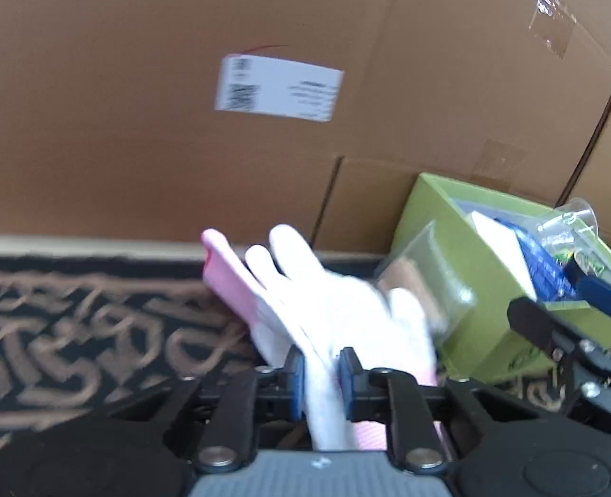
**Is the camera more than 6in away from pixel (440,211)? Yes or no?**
yes

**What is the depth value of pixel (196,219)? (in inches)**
11.0in

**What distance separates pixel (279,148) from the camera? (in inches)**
10.3in

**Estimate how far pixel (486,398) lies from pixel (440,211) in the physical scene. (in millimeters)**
200mm

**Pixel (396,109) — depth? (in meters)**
0.264m

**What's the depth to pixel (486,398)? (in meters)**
0.081m

